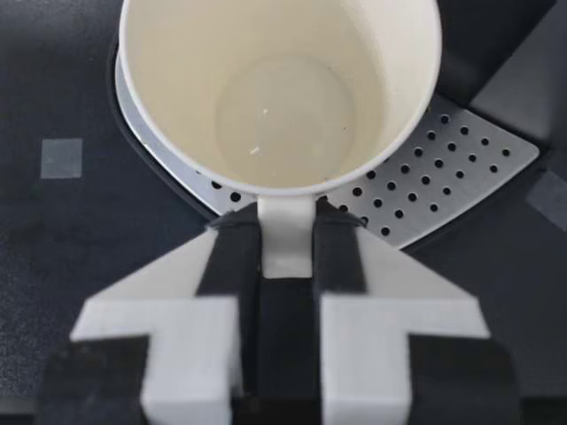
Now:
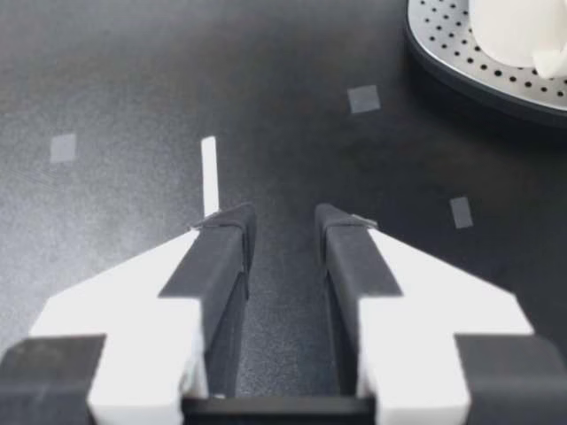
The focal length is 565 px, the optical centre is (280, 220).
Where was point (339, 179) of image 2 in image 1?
[0, 279]
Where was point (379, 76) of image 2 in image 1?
[90, 126]
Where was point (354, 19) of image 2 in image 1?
[76, 26]
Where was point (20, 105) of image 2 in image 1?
out of view
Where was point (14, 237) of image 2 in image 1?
out of view
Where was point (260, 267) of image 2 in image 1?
out of view
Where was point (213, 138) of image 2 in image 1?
out of view
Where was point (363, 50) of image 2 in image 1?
[77, 80]
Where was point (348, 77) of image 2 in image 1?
[47, 119]
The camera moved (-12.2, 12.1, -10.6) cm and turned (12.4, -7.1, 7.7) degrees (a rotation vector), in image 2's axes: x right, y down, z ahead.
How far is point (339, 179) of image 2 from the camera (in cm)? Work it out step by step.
Match in image 1: (0, 279)
Lens distortion: small
With the camera's turn undone = (0, 279) rotated by (-12.4, 7.1, -7.7) degrees = (89, 434)
Disparity in y = 434 - 179 = 255 px
Pixels from centre = 434 - 220 = 214 px
Depth = (focal length * move down - pixels from centre * move ahead) / disparity = (565 * 12.1 - 214 * (-10.6)) / 255 = (6836.5 - (-2268.4)) / 255 = 9104.9 / 255 = 35.7 cm
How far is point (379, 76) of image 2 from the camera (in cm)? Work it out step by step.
Match in image 1: (90, 126)
Lens distortion: small
With the camera's turn undone = (90, 126) rotated by (-12.4, 7.1, -7.7) degrees = (164, 271)
Disparity in x = 164 - 379 = -215 px
Pixels from centre = 164 - 280 = -116 px
Depth = (focal length * move right - pixels from centre * move ahead) / disparity = (565 * (-12.2) - (-116) * (-10.6)) / (-215) = (-6893 - 1229.6) / (-215) = -8122.6 / (-215) = 37.8 cm
